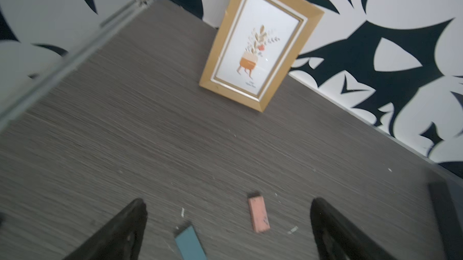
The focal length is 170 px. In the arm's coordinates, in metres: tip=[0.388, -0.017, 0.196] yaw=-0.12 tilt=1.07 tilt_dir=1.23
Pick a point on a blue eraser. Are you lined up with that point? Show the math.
Blue eraser: at (187, 240)
Spot straight below the gripper: (176, 219)
Offset right in the picture ≈ 0.016 m
Offset up in the picture ≈ -0.021 m
Picture right, in the arm's axes = (cos(yaw), sin(yaw)) = (cos(-0.12), sin(-0.12)) = (0.993, -0.120)
Picture up, in the arm's axes = (-sin(yaw), cos(yaw)) = (0.120, 0.993)
Move = offset right × picture right + offset up × picture up = 0.016 × (0.993, -0.120) + (-0.021) × (0.120, 0.993) = (0.013, -0.023) m
Goal = tip + move = (0.388, -0.017) + (0.013, -0.023) = (0.401, -0.040) m
Length of the move = √(0.013² + (-0.023)²) = 0.026 m
Lined up (within 0.02 m)? 0.026 ≥ 0.02, so no
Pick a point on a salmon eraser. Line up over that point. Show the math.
Salmon eraser: at (255, 201)
Spot straight below the gripper: (176, 219)
Offset right in the picture ≈ 0.123 m
Offset up in the picture ≈ 0.025 m
Picture right, in the arm's axes = (cos(yaw), sin(yaw)) = (cos(-0.12), sin(-0.12)) = (0.993, -0.120)
Picture up, in the arm's axes = (-sin(yaw), cos(yaw)) = (0.120, 0.993)
Move = offset right × picture right + offset up × picture up = 0.123 × (0.993, -0.120) + 0.025 × (0.120, 0.993) = (0.125, 0.010) m
Goal = tip + move = (0.388, -0.017) + (0.125, 0.010) = (0.513, -0.007) m
Length of the move = √(0.125² + 0.010²) = 0.125 m
Lined up to begin with (within 0.02 m)? 0.125 ≥ 0.02, so no
